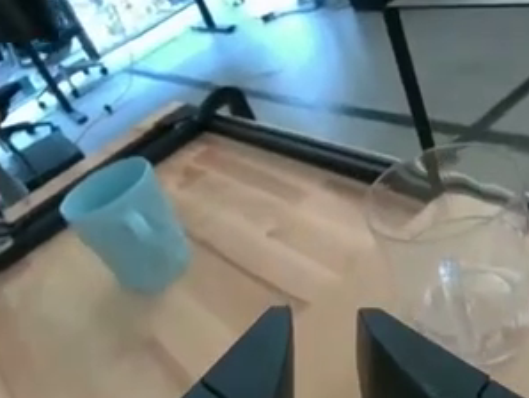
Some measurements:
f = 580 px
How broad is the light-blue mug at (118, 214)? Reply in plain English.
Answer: That'd be about 7.5 centimeters.
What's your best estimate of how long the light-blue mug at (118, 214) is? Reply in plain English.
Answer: Looks like 12.4 centimeters.
